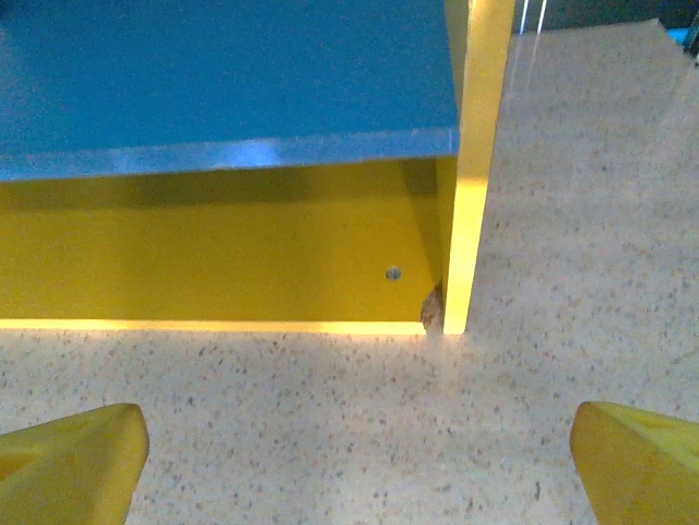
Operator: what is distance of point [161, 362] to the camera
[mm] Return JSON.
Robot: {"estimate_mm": 269}
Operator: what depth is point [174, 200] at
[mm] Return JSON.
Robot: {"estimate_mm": 348}
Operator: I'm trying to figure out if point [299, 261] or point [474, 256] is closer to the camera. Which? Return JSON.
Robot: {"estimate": "point [474, 256]"}
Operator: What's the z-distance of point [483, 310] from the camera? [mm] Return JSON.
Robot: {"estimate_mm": 261}
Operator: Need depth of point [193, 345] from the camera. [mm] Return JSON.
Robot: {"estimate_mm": 274}
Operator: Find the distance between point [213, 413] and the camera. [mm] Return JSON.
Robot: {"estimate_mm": 244}
